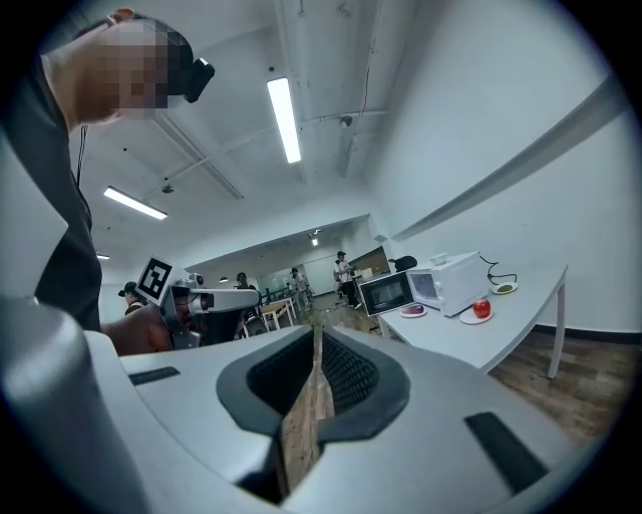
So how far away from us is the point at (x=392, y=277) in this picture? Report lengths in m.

1.04 m

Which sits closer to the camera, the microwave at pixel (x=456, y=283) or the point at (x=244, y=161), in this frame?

The microwave at pixel (x=456, y=283)

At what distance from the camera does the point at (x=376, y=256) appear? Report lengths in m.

4.18 m

